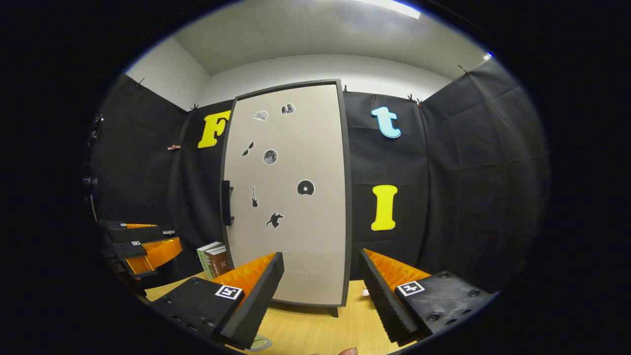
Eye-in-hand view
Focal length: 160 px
Which of the tall beige cabinet at (291, 196) and the point at (382, 173) is the camera farther from? Tell me briefly.
=> It would be the point at (382, 173).
Tell me which of the black handle at (226, 203) and the point at (438, 127) is more distant from the lens. Tell me briefly.
=> The point at (438, 127).
please estimate depth for the point at (249, 124)
Tell me briefly.
=> I'd estimate 44.2 cm.
Could you figure out which of the point at (339, 120) and the point at (382, 234) is farther away? Tell me briefly.
=> The point at (382, 234) lies farther out.
Which lies at the greater depth: the point at (406, 253) or the point at (269, 271)? Tell me briefly.
=> That would be the point at (406, 253).
In three-dimensional space, how far apart are the tall beige cabinet at (291, 196) and the black handle at (226, 203)? Tell me briefly.
=> Around 19.2 cm, point to point.
The point at (382, 234) and the point at (382, 173): distance? Tell me briefly.
=> About 43.0 cm apart.
How far does the point at (339, 120) sit from the point at (438, 127)? Tell me briefly.
=> About 93.6 cm, straight-line.
